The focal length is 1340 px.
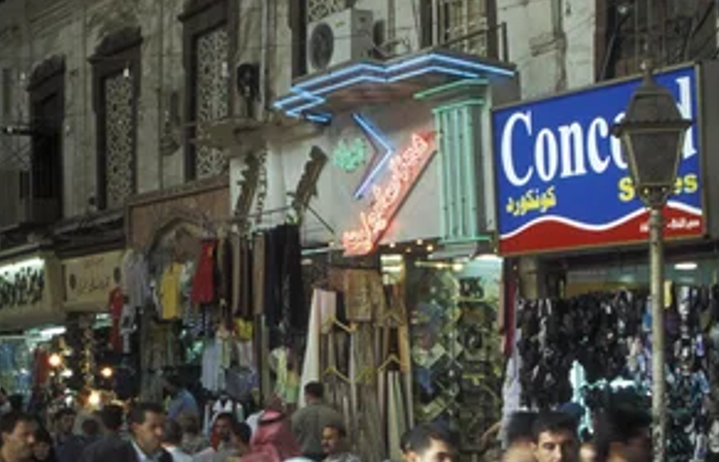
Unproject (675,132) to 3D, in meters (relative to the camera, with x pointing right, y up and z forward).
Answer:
(2.11, 0.66, 9.31)

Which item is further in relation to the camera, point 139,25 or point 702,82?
point 139,25

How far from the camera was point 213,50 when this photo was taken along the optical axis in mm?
19138

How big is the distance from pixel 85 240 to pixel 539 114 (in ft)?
35.2

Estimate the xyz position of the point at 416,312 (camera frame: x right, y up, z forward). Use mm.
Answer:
(610, -884, 14620)

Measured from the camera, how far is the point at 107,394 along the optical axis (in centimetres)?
1856

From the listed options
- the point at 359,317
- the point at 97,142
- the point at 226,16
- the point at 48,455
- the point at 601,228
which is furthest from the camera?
the point at 97,142

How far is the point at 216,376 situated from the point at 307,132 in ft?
10.6

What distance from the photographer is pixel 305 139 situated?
16032 mm

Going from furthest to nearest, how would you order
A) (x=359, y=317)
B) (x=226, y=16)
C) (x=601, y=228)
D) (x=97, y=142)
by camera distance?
(x=97, y=142), (x=226, y=16), (x=359, y=317), (x=601, y=228)

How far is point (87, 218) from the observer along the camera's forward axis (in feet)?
70.4

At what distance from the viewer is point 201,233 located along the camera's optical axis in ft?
59.1

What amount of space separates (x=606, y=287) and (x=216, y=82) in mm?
7801

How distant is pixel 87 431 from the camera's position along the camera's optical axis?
41.3 feet

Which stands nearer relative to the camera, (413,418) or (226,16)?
(413,418)

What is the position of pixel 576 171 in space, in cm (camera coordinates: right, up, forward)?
(195, 53, 1243)

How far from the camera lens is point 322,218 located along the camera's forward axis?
51.5 feet

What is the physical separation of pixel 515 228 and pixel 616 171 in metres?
1.37

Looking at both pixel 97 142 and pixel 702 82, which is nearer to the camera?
pixel 702 82

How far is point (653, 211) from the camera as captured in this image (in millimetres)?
9184

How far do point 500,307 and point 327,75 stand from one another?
120 inches

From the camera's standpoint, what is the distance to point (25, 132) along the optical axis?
23.2m

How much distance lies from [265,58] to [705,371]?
28.1 ft
